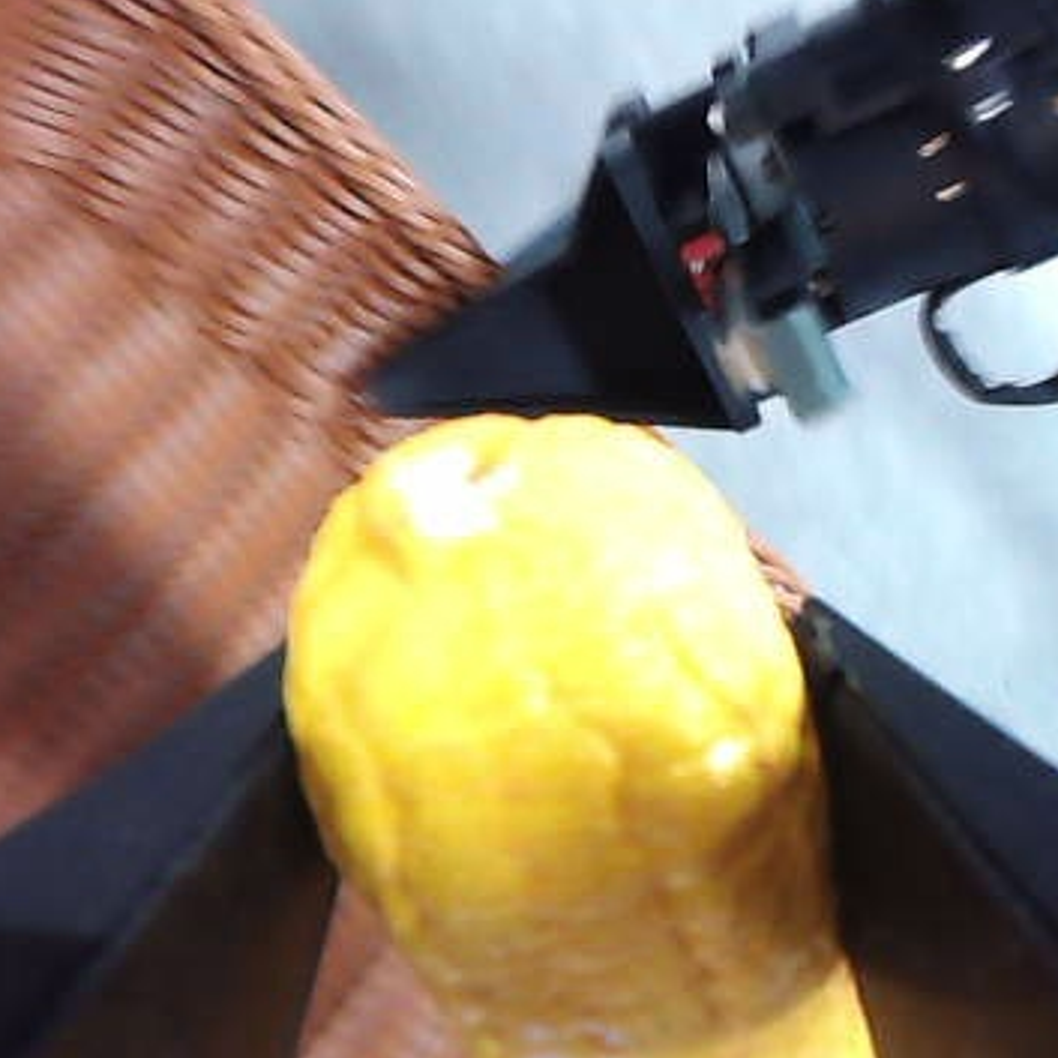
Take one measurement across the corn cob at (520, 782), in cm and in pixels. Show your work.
Physical size: about 5.0 cm
Edges: (318, 822), (812, 725)
Size in pixels = sqrt((812 - 318)^2 + (822 - 725)^2) = 503 px
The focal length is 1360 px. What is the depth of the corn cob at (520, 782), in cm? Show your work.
Depth = focal length * physical size / size in pixels = 1360 * 5.0 / 503 = 13.5 cm
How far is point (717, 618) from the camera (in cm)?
13.1
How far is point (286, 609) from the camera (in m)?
0.345
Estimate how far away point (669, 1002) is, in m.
0.131
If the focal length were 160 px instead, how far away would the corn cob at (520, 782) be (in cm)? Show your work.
Depth = focal length * physical size / size in pixels = 160 * 5.0 / 503 = 1.6 cm
